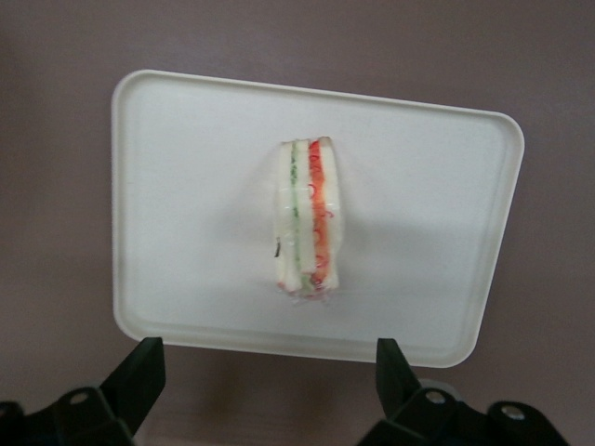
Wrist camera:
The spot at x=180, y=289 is 0.000 metres above the table.
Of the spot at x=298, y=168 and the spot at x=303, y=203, the spot at x=303, y=203 is higher.
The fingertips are 0.200 metres off the table.
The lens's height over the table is 0.347 metres.
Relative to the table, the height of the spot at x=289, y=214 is 0.068 metres.
